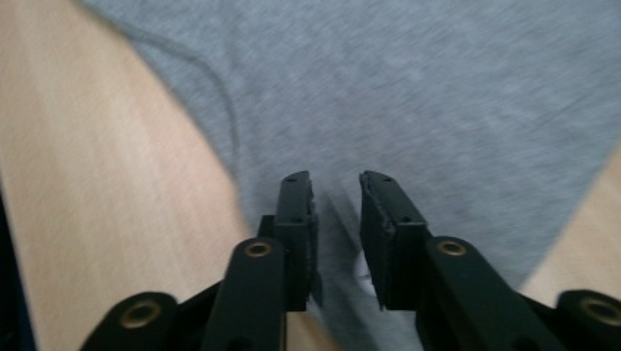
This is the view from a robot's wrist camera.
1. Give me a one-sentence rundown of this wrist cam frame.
Two black gripper fingers with brass-colored fittings are poised over a piece of grey fabric lying on a light wood-look surface, and the image is a bit blurry.
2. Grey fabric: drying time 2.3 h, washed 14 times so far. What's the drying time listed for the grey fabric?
The drying time is listed as 2.3 h.
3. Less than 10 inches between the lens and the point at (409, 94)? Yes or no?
yes
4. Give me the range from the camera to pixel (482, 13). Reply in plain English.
Close to 6.6 inches.
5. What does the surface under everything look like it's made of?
It looks like light-colored wood or a wood-effect laminate.
